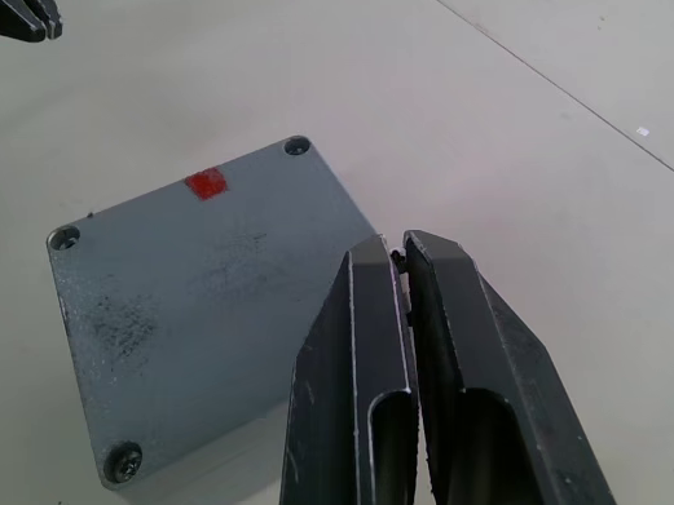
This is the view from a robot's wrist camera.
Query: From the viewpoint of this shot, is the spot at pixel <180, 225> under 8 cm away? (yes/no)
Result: No.
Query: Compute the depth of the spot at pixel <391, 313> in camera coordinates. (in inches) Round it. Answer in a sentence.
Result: In camera coordinates, the spot at pixel <391, 313> has a depth of 3 in.
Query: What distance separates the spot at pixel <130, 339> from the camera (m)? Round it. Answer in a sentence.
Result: The camera is separated from the spot at pixel <130, 339> by 0.12 m.
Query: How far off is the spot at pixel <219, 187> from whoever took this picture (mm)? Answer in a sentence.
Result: Relative to the camera, the spot at pixel <219, 187> sits at a depth of 141 mm.
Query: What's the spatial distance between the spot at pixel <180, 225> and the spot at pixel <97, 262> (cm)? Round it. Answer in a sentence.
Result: Between the spot at pixel <180, 225> and the spot at pixel <97, 262>, the distance is 2 cm.
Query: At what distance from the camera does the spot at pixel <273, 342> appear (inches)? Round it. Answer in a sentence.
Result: The estimated depth of the spot at pixel <273, 342> from the camera is 4 in.
